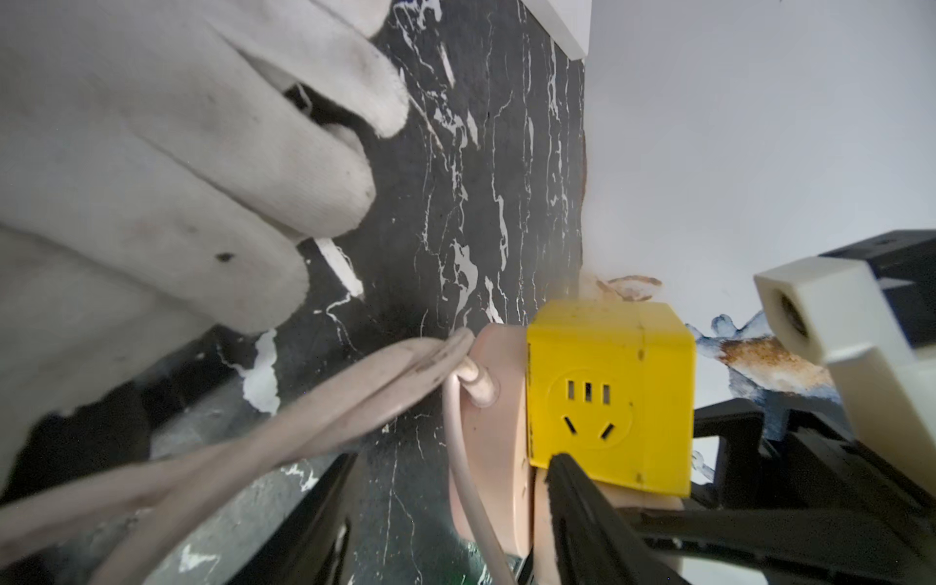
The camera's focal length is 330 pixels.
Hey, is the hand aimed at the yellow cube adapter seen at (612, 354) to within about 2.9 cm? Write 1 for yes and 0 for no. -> 0
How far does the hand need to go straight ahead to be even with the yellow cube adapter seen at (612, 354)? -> Along the gripper's pointing direction, the yellow cube adapter seen at (612, 354) lies ahead of the fingertips by 34 mm.
